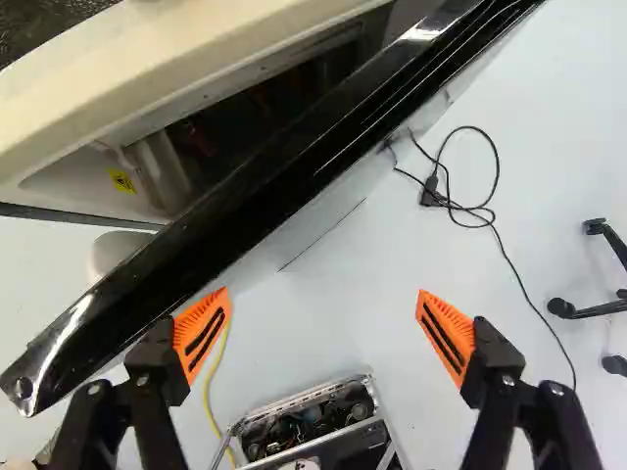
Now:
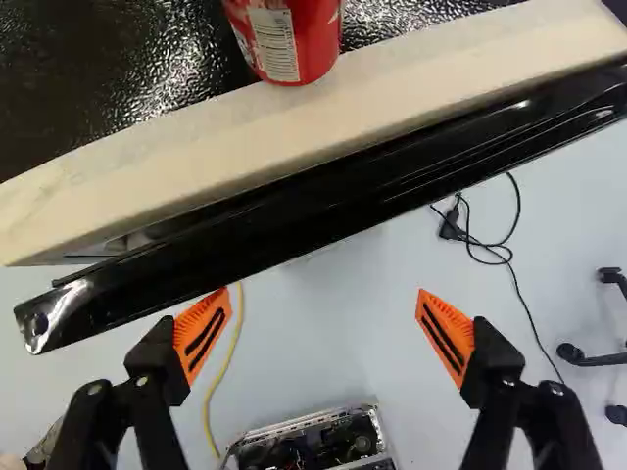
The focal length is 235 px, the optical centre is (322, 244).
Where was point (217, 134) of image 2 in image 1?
[94, 57]
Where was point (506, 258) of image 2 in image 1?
[489, 219]
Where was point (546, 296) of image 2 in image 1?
[532, 254]
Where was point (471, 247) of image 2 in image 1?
[453, 212]
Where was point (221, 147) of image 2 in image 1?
[98, 68]
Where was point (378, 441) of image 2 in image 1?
[375, 407]
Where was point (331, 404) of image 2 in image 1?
[327, 375]
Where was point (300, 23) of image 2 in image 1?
out of view
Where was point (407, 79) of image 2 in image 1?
out of view
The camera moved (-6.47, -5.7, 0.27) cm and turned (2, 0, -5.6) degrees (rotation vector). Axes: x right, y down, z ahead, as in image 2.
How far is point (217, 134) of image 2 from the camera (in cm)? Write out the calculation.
In image 1: (94, 57)
Lens distortion: too large to triangulate
Depth by eye ≈ 13.5 cm
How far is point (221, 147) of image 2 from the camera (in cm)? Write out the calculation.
In image 1: (98, 68)
Lens distortion: too large to triangulate
Depth by eye ≈ 13.5 cm
